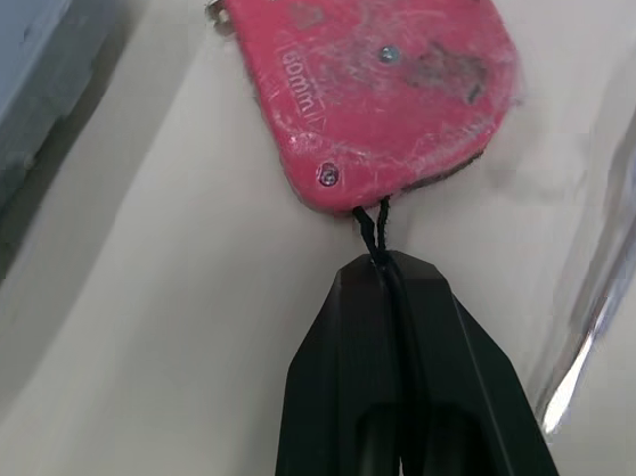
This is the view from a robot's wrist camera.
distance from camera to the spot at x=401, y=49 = 97 millimeters
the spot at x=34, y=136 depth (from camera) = 100 millimeters
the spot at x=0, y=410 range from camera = 101 millimeters
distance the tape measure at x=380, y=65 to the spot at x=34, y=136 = 78 millimeters
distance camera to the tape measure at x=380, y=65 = 97 millimeters
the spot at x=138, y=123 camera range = 113 millimeters
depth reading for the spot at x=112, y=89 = 116 millimeters
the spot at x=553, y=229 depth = 100 millimeters
